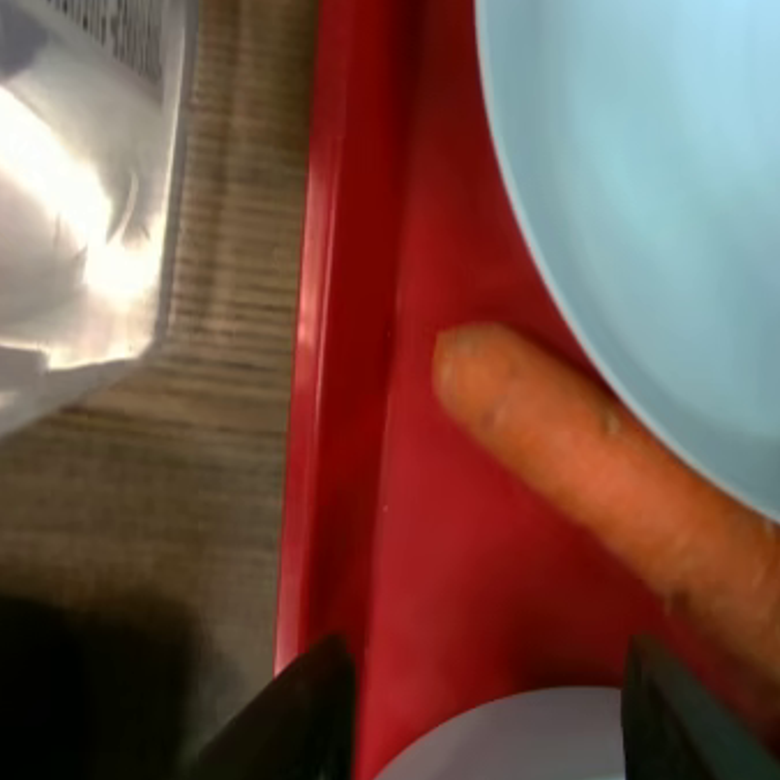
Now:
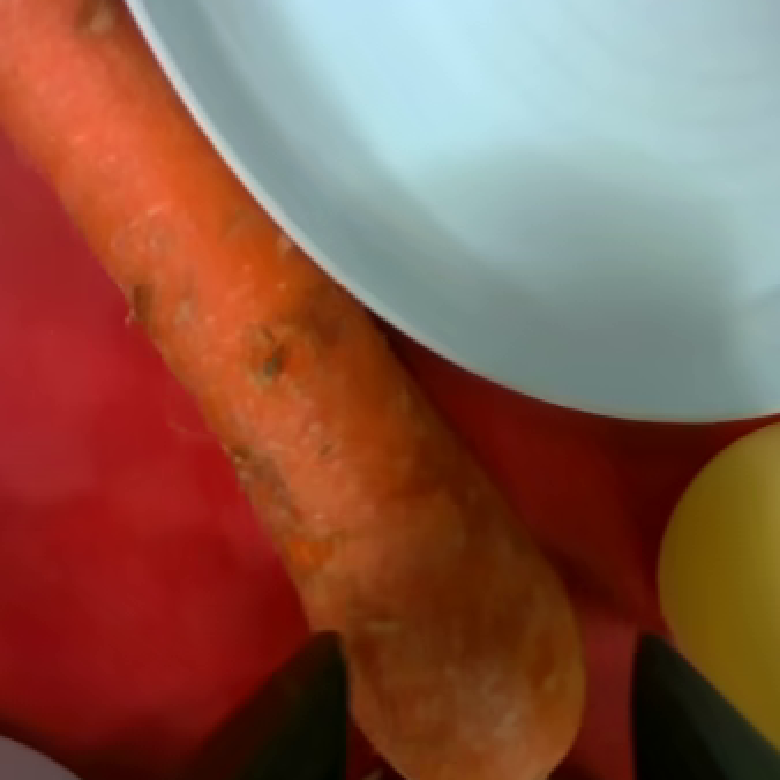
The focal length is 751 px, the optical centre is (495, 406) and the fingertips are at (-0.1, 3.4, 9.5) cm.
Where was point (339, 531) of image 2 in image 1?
out of view
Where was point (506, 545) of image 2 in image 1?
out of view
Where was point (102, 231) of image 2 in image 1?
[646, 562]
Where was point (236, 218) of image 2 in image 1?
[737, 524]
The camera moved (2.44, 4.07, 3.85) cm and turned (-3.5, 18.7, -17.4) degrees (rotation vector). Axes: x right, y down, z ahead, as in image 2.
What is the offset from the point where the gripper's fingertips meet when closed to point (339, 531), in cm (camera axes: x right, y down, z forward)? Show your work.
In image 1: out of view, so can't triangulate
Depth ≈ 10.0 cm
Right of the camera = (x - centre x) · depth / focal length = (339 - 495) · 10.0 / 751 = -2.1 cm
Down from the camera = (y - centre y) · depth / focal length = (531 - 406) · 10.0 / 751 = 1.7 cm
Offset = (right, down, depth) - fingertips = (-2.1, 1.7, 10.0) - (-0.1, 3.4, 9.5) = (-2.0, -1.7, 0.5) cm
Between the fingers? maybe
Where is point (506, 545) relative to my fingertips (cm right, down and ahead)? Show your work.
In image 1: out of view, so can't triangulate
Depth ≈ 11.1 cm
Right of the camera = (x - centre x) · depth / focal length = (506 - 495) · 11.1 / 751 = 0.2 cm
Down from the camera = (y - centre y) · depth / focal length = (545 - 406) · 11.1 / 751 = 2.1 cm
Offset = (right, down, depth) - fingertips = (0.2, 2.1, 11.1) - (-0.1, 3.4, 9.5) = (0.3, -1.3, 1.6) cm
Between the fingers? no
